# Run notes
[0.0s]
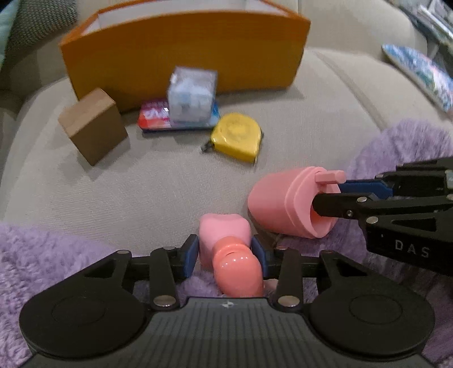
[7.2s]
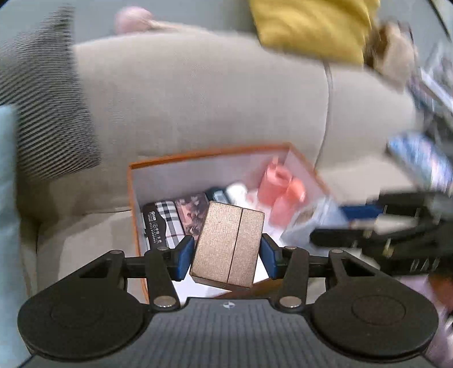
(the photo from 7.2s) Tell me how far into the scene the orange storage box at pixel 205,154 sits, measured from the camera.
339 millimeters

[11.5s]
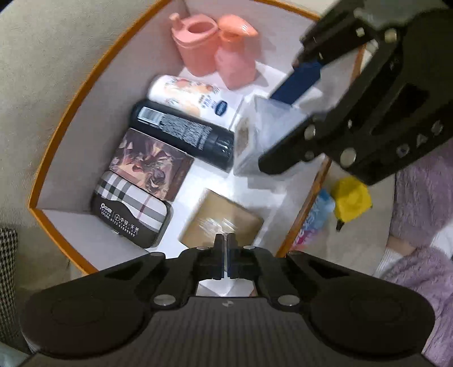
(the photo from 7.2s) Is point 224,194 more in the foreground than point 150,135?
no

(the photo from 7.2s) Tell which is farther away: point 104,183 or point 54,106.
point 104,183

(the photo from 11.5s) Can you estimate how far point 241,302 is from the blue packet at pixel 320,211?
190 millimeters

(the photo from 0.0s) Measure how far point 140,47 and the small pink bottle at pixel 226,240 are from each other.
207 millimeters

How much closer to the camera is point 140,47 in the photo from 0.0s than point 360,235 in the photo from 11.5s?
53 millimeters

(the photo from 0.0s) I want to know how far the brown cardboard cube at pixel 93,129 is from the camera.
176 millimeters

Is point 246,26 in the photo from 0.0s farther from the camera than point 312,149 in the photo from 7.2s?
no

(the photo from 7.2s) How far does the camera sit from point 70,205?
338 millimeters

